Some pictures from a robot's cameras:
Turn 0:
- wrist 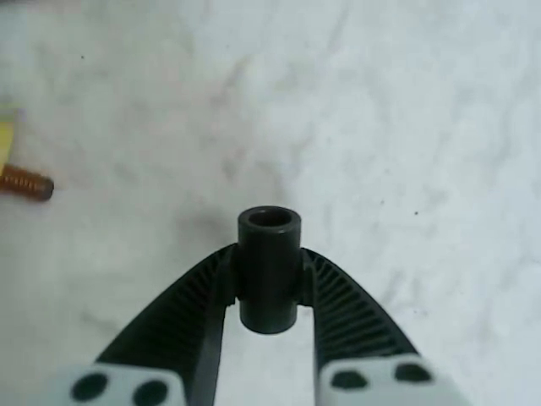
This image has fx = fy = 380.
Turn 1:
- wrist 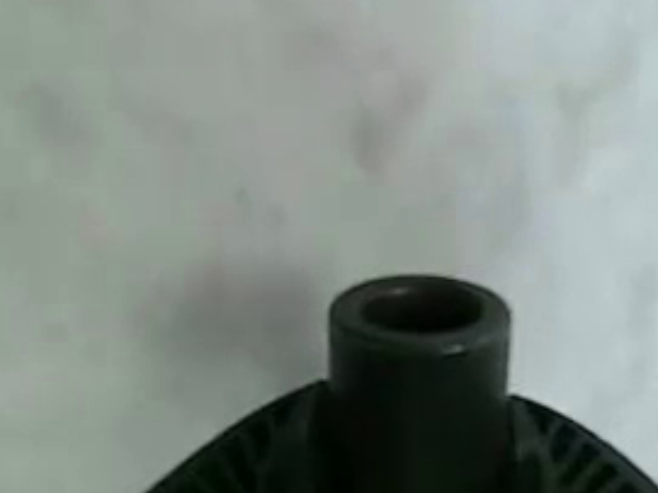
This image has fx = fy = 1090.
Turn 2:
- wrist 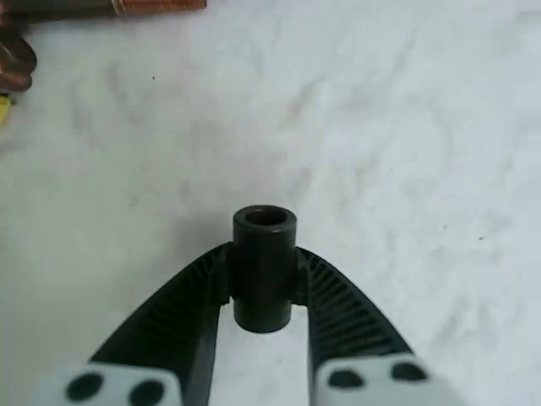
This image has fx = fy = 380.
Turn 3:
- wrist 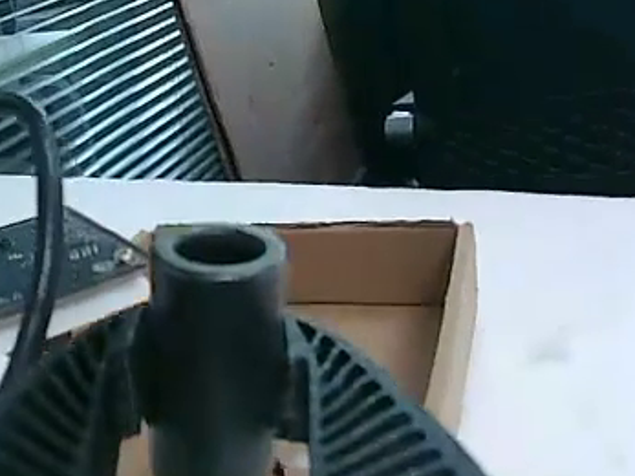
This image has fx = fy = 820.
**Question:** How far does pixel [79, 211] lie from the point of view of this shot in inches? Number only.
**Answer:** 19.8

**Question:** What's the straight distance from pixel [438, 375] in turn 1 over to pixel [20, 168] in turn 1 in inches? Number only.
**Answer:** 2.4

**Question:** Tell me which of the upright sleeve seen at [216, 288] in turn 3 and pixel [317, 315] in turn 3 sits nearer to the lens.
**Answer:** upright sleeve seen at [216, 288] in turn 3

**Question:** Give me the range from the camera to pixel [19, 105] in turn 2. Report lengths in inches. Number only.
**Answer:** 5.5

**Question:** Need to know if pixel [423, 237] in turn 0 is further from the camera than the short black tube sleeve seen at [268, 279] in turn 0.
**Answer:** Yes

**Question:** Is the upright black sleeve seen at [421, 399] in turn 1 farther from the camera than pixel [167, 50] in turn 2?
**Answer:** No

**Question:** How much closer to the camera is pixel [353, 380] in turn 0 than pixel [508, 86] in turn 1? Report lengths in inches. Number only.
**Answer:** 2.6

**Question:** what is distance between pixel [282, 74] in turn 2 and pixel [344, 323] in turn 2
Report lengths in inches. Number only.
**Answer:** 3.8

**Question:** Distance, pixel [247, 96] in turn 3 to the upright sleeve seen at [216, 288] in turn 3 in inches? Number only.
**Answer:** 39.6

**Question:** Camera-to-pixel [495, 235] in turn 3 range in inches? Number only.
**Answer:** 16.6

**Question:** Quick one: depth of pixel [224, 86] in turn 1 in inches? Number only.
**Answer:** 5.5

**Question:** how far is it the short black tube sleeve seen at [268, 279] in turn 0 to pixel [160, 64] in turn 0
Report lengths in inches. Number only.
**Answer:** 3.4

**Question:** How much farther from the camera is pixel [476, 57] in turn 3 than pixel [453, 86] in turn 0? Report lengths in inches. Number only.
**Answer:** 23.2

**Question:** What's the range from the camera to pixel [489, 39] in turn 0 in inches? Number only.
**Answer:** 5.9

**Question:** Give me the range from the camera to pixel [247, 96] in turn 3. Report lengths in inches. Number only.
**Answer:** 43.0

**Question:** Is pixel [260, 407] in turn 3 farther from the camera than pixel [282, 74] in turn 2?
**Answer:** No

